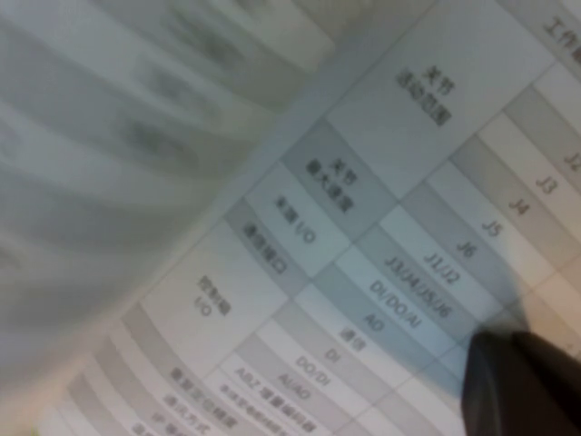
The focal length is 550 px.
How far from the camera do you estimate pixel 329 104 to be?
10.7 centimetres

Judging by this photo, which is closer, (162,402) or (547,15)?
(547,15)

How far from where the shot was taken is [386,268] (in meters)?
0.113

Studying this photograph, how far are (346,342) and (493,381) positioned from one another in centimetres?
3.2

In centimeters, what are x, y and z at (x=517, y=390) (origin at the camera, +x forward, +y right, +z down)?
(9.1, 3.8, 2.6)

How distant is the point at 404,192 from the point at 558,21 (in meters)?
0.039

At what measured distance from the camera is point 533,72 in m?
0.098

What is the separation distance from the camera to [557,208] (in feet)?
0.342

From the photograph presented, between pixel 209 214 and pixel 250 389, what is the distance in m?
0.041

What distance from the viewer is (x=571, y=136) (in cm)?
10.0

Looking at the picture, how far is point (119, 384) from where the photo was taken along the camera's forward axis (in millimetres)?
134

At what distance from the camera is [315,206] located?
112mm

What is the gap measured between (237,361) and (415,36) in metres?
0.077

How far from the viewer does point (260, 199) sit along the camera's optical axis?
11.5cm

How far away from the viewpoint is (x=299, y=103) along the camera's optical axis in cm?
10.9

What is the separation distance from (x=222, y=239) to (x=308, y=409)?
4.3 cm

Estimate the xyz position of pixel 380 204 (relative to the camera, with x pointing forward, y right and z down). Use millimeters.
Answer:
(110, 18, -5)

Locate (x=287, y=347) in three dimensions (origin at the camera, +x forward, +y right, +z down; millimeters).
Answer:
(121, 0, 26)

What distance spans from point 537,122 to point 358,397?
6.8cm
